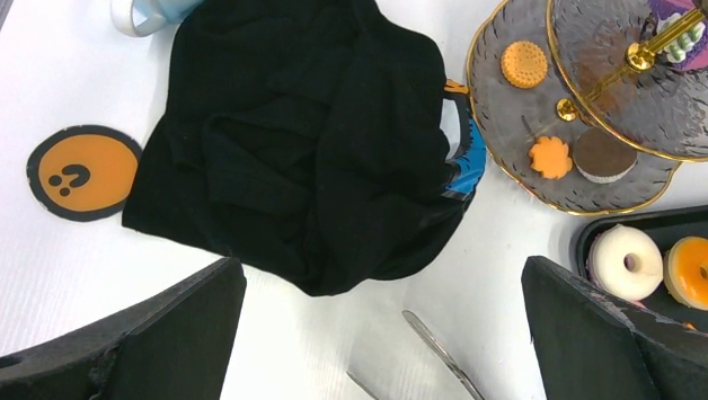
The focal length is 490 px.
Check: pixel (x=601, y=187) nearer than 10 inches to camera? Answer yes or no.

No.

Check: pixel (x=130, y=30) nearer than 7 inches to camera? Answer yes or no.

No.

Check: pixel (x=158, y=355) nearer than 8.1 inches to camera? Answer yes or no.

Yes.

Check: pixel (x=400, y=92) nearer than 29 inches to camera? Answer yes or no.

Yes.

